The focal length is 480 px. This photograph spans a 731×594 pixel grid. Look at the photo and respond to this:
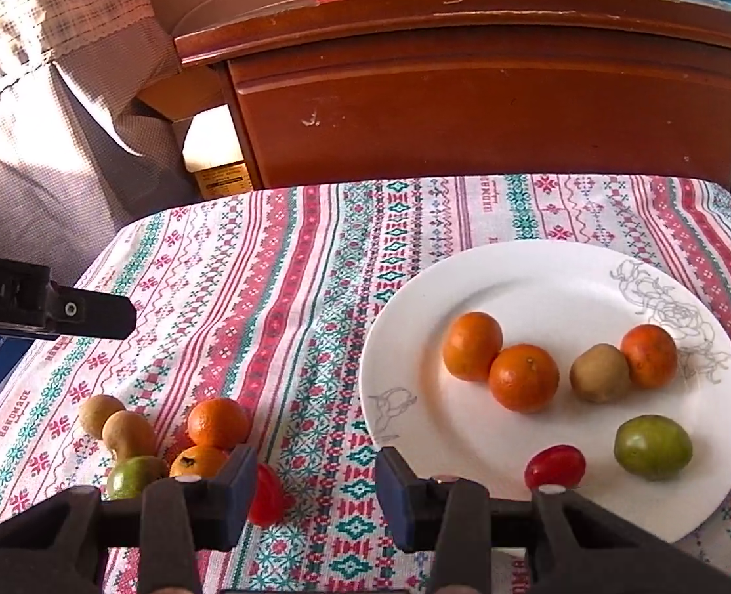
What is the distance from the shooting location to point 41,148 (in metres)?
0.47

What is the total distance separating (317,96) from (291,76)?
0.088 feet

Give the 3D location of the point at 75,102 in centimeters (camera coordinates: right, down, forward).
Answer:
(-32.5, -23.4, 46.0)

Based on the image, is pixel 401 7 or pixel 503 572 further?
pixel 401 7

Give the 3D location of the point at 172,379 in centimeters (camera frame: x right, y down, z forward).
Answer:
(-11.6, 4.8, 27.4)

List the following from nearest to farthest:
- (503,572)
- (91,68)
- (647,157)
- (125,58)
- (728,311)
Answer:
1. (503,572)
2. (728,311)
3. (647,157)
4. (91,68)
5. (125,58)

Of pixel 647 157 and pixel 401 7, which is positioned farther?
pixel 647 157

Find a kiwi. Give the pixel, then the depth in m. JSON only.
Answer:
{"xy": [599, 372], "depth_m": 0.203}

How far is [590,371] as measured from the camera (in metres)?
0.21

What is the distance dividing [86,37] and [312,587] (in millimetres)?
595

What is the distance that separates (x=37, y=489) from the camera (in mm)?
217

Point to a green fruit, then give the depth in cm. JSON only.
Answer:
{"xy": [133, 474], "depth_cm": 19.3}

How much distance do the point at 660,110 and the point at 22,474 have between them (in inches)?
20.31

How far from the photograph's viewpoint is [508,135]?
362mm

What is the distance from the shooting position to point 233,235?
15.24 inches

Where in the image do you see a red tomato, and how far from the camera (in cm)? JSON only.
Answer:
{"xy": [554, 466], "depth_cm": 17.5}

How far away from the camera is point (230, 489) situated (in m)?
0.09

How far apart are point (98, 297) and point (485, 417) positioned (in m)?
0.17

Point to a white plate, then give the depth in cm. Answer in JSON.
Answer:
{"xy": [728, 444], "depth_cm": 17.1}

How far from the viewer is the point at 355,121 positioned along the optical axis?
0.38 metres

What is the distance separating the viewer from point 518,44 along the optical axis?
312 millimetres
